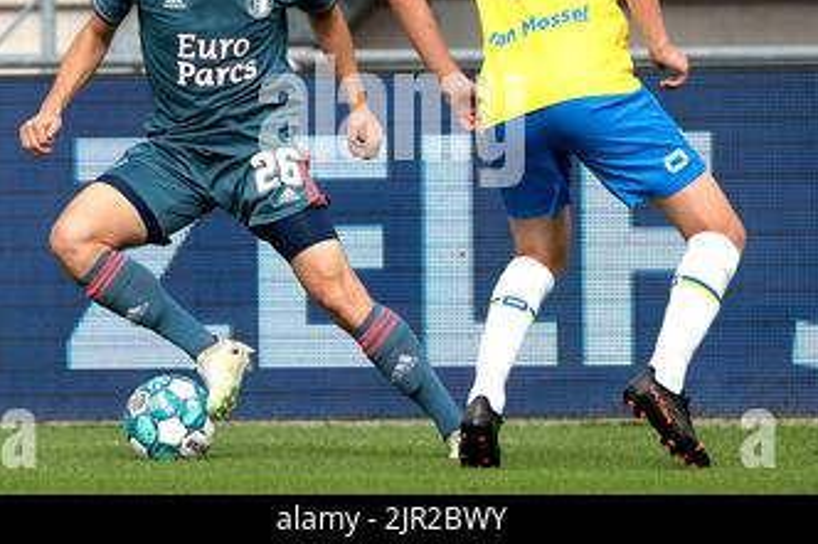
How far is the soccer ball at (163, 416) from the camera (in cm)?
1890.6
